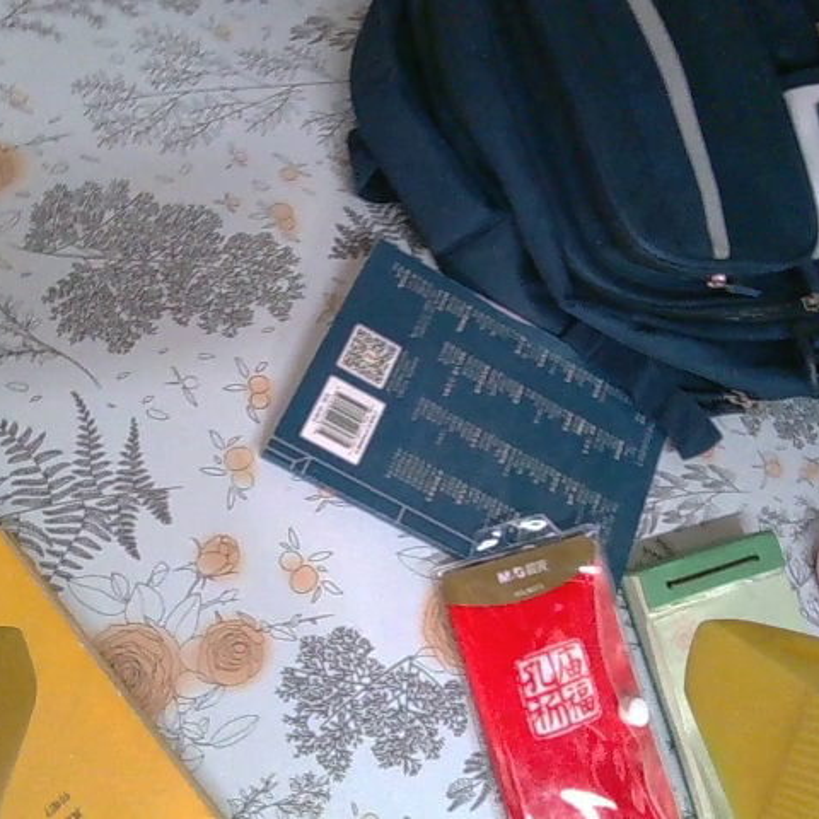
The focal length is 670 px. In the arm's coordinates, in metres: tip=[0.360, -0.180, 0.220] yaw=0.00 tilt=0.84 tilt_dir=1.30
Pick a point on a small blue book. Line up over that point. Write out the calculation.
Small blue book: at (463, 418)
Where the gripper would land: (222, 654)
Error right in the picture: about 0.109 m
Error up in the picture: about 0.107 m
Picture right, in the arm's axes = (cos(yaw), sin(yaw)) = (cos(0.00), sin(0.00)) = (1.000, 0.000)
Picture up, in the arm's axes = (-sin(yaw), cos(yaw)) = (0.000, 1.000)
Move = error right * picture right + error up * picture up = 0.109 * (1.000, 0.000) + 0.107 * (0.000, 1.000) = (0.109, 0.107) m
Goal = tip + move = (0.360, -0.180) + (0.109, 0.107) = (0.469, -0.073) m
Distance to move = sqrt(0.109^2 + 0.107^2) = 0.153 m
Lined up before moving (within 0.02 m)? 0.153 >= 0.02, so no
